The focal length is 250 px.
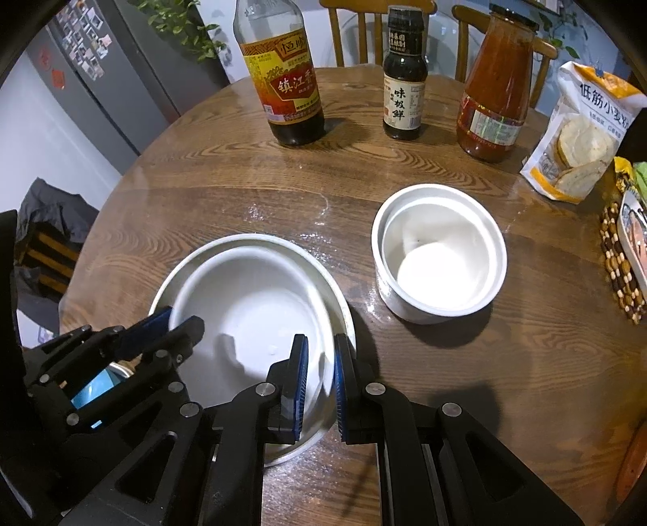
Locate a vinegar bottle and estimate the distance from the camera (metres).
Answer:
[283, 81], 0.176 metres

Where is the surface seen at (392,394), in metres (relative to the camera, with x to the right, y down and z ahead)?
(0.024, 0.040, 0.075)

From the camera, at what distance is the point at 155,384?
8.8cm

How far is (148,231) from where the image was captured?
25.6 centimetres

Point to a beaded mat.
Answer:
(619, 267)

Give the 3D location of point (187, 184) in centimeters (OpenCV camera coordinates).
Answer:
(-17.4, -11.9, 27.3)

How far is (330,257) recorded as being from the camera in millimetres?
204

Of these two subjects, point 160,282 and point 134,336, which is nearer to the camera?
point 134,336

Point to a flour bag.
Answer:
(578,134)

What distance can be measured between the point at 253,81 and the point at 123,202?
0.940ft

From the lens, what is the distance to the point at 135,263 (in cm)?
24.1

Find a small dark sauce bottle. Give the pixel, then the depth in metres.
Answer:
[404,81], 0.172 metres

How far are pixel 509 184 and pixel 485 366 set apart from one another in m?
0.198

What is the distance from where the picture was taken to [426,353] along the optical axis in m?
0.164

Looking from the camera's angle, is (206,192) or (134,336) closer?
(134,336)

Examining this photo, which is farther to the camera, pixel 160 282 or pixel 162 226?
pixel 162 226

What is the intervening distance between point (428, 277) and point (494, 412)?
0.124 m

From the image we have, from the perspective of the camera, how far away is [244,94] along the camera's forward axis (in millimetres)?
351

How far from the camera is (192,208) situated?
0.253 meters

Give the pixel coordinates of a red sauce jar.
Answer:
[493, 89]

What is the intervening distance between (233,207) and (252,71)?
14.3 cm

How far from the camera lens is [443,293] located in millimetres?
173

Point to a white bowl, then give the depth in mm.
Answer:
(251, 308), 162 mm
